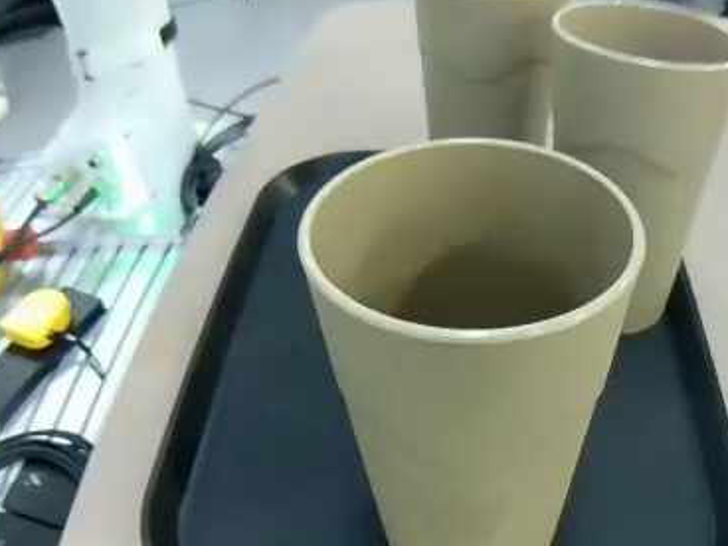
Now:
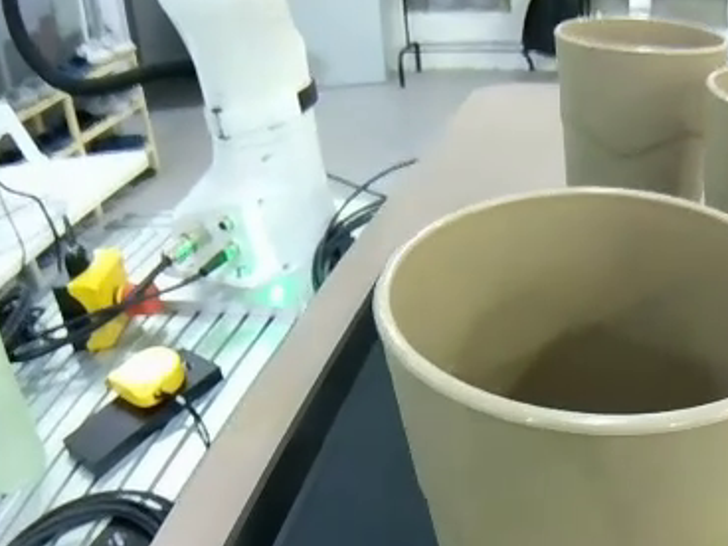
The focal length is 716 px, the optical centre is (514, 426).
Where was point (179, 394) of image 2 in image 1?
[68, 332]
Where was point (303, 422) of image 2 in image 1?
[206, 346]
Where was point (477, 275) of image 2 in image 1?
[369, 218]
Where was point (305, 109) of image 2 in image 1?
[167, 44]
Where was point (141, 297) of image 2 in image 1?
[20, 243]
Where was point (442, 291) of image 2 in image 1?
[343, 234]
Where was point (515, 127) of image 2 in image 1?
[370, 44]
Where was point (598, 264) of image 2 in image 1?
[465, 199]
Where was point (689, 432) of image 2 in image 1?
[543, 335]
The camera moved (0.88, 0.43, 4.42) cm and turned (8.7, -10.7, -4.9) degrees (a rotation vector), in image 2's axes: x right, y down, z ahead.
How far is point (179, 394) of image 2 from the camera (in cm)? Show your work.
In image 1: (68, 332)
Lens distortion: too large to triangulate
Depth by eye ≈ 57.1 cm
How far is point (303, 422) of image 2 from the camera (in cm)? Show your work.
In image 1: (206, 346)
Lens distortion: too large to triangulate
Depth by eye ≈ 32.5 cm
